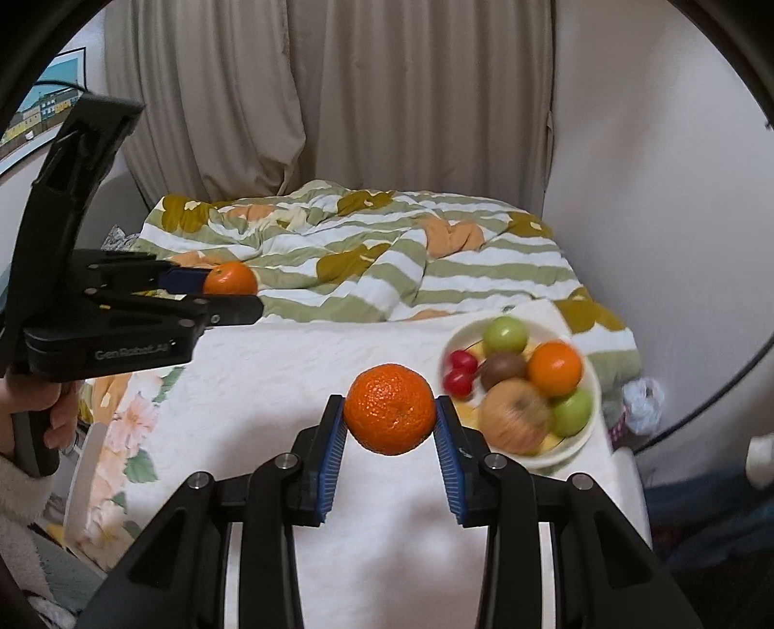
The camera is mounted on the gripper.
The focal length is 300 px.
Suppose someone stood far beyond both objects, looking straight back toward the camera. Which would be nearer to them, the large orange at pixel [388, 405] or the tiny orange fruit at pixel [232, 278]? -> the tiny orange fruit
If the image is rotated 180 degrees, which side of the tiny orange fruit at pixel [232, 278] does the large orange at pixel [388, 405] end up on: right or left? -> left
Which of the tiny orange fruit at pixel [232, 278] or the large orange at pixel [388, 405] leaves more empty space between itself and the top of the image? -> the large orange
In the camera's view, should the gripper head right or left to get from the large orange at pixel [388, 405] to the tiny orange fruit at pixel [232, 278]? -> left
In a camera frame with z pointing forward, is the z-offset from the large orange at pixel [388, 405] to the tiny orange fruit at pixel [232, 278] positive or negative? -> positive
